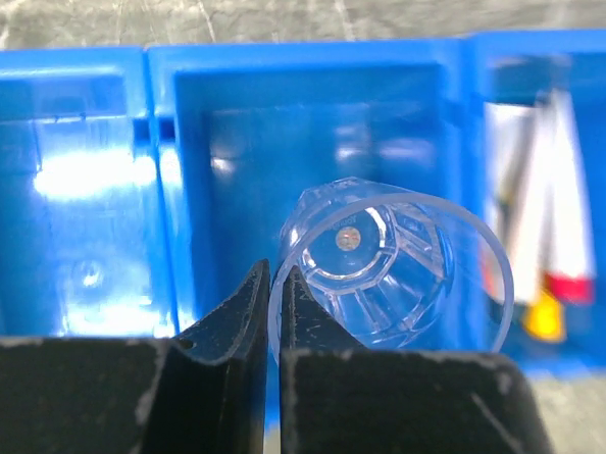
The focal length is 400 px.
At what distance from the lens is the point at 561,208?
294 millimetres

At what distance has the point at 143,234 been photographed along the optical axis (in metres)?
0.289

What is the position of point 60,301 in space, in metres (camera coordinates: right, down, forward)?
(-0.176, 0.054, 0.286)

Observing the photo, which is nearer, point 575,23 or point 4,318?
point 4,318

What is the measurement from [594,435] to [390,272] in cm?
35.3

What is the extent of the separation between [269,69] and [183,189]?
2.70 inches

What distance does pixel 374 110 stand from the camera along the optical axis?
291 millimetres

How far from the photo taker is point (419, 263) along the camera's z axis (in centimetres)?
20.8

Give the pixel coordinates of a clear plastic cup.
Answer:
[395, 267]

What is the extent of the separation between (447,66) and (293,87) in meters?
0.082

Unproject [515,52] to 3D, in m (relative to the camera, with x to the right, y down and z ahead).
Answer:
(0.108, -0.088, 0.201)

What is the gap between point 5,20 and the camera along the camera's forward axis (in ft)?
0.839

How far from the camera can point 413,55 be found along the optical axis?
0.193 meters

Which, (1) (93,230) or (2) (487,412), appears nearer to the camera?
(2) (487,412)

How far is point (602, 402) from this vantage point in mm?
390

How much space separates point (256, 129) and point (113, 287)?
0.514 ft

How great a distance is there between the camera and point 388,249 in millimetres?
210
